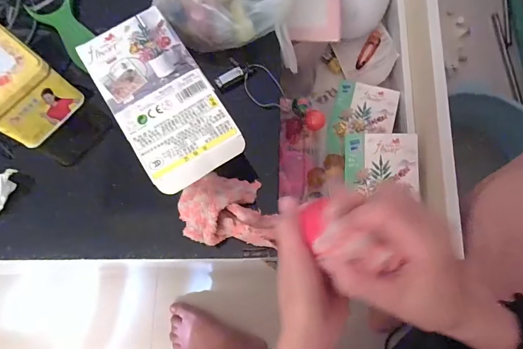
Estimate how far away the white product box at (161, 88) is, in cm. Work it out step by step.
Endpoints: (116, 25), (206, 175)
Real span ~ 18.6 cm
Apparent span = sqrt((206 - 116)**2 + (175 - 25)**2) = 175 px
Focal length ~ 340 px
Depth = focal length * real span / apparent span = 340 * 18.6 / 175 = 36.1 cm
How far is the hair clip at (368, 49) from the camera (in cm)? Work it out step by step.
Endpoints: (378, 30), (357, 70)
Real span ~ 7.9 cm
Apparent span = sqrt((378 - 357)**2 + (70 - 30)**2) = 45 px
Depth = focal length * real span / apparent span = 340 * 7.9 / 45 = 59.7 cm
